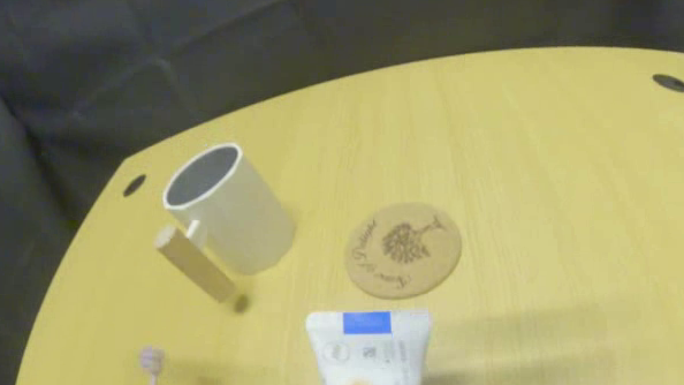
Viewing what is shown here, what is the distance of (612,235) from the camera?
21.9 cm

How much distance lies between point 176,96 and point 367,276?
625mm

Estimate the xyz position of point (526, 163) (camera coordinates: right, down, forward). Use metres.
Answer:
(0.164, -0.038, 0.305)

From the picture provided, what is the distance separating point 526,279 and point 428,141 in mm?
206

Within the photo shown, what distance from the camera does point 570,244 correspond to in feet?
0.743

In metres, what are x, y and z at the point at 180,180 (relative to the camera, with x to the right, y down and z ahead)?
(-0.138, -0.018, 0.297)

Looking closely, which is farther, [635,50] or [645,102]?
[635,50]

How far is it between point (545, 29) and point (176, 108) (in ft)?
2.260

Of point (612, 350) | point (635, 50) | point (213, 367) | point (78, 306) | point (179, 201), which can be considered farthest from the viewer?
point (635, 50)

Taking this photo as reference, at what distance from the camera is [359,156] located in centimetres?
39.7

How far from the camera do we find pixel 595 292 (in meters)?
0.192

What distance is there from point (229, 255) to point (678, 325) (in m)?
0.344

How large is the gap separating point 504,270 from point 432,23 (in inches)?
18.42

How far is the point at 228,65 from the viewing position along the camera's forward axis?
24.90 inches

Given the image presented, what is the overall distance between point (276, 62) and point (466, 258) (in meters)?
0.534

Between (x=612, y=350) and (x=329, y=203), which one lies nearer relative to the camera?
(x=612, y=350)

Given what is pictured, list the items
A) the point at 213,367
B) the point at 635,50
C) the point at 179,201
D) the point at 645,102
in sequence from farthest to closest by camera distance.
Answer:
the point at 635,50 > the point at 645,102 > the point at 179,201 > the point at 213,367

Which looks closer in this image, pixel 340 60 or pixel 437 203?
pixel 437 203

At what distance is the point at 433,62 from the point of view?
1.783 ft

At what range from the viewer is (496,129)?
35.8cm

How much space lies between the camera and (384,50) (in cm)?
57.4

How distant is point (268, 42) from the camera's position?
1.950 ft

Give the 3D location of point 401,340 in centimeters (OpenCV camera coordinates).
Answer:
(1.7, 4.8, 9.8)
